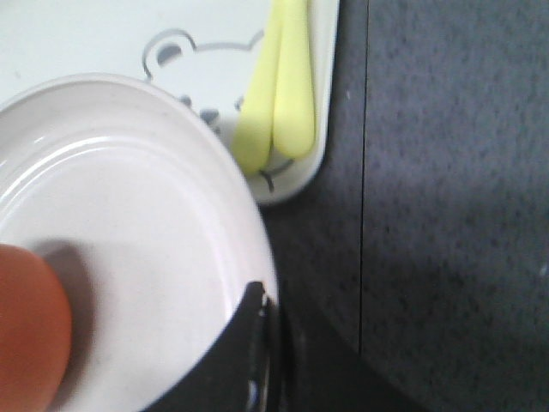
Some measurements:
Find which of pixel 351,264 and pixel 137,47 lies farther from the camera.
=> Pixel 137,47
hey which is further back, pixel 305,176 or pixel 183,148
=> Pixel 305,176
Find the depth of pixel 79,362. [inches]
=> 6.1 in
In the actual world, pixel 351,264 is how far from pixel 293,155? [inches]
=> 2.5 in
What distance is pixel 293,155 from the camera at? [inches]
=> 8.6 in
